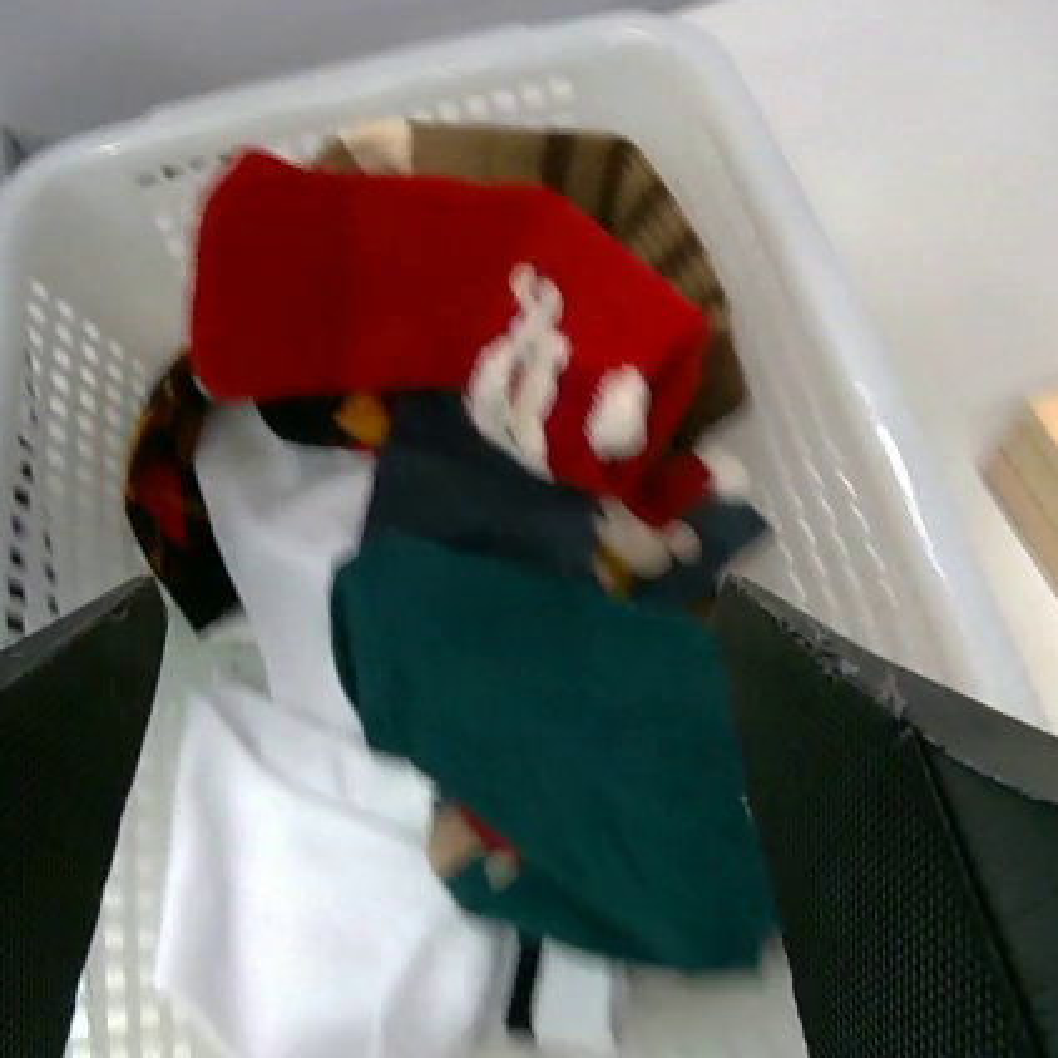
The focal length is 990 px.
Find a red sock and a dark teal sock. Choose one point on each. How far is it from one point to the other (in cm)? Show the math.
Red sock: pixel (387, 294), depth ≈ 33.7 cm
Dark teal sock: pixel (550, 733), depth ≈ 26.7 cm
Difference across the image ≈ 14.0 cm
Depth difference = 33.7 - 26.7 = 7.0 cm
Straight-line distance = √(difference across the image² + depth difference²) = √(14.0² + 7.0²) = 15.7 cm
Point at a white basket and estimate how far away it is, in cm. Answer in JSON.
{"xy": [412, 68], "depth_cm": 34.7}
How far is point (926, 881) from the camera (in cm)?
8.5
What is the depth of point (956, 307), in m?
0.392
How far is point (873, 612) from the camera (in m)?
0.262
